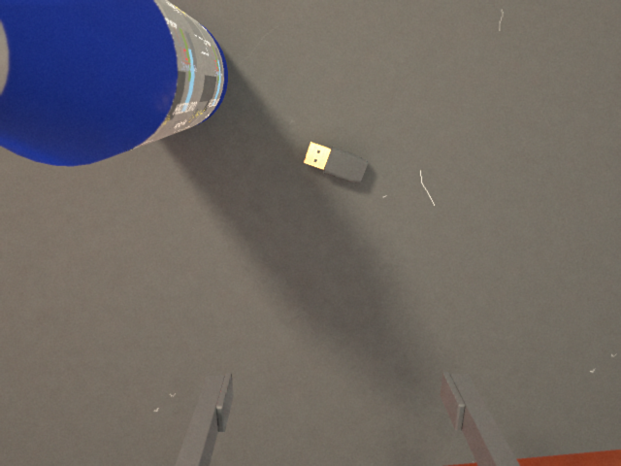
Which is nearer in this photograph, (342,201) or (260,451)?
(342,201)

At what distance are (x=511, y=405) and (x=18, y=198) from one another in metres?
0.358

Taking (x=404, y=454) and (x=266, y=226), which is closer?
(x=266, y=226)

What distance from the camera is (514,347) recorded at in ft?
0.964

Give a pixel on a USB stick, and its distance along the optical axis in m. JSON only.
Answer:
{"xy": [337, 162], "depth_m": 0.237}

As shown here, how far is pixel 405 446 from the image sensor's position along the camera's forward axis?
0.319 m

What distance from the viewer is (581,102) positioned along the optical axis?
0.792 feet

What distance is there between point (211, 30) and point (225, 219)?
4.11 inches

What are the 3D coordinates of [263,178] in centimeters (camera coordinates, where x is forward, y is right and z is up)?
(24.8, -2.8, 3.2)

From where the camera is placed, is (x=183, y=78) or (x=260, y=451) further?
(x=260, y=451)

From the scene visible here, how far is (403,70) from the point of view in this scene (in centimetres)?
23.2

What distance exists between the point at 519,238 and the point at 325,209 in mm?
126

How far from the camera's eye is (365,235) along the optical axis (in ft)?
0.862

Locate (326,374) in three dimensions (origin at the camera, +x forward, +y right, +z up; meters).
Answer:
(0.295, 0.011, -0.099)

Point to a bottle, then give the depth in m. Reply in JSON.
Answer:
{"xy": [102, 77], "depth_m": 0.097}

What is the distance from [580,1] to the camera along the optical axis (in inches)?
8.83

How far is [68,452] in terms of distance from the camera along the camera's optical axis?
1.013 ft

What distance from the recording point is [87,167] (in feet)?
0.796

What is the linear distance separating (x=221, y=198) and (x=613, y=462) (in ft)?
2.336
